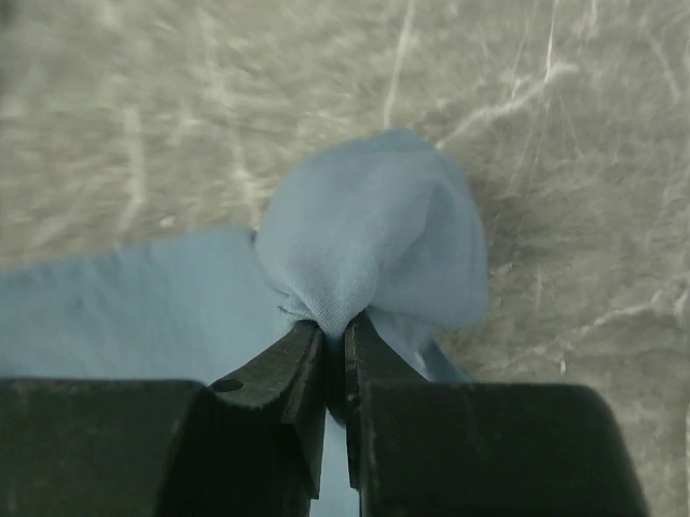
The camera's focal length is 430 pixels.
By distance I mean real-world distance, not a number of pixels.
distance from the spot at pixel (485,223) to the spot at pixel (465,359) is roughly 4.2 inches
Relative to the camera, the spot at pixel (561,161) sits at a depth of 12.6 inches.
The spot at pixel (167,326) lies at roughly 14.2 inches from the camera.
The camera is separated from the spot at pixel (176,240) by 14.4 inches.
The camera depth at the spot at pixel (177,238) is 14.4 inches.
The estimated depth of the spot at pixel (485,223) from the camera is 13.1 inches.
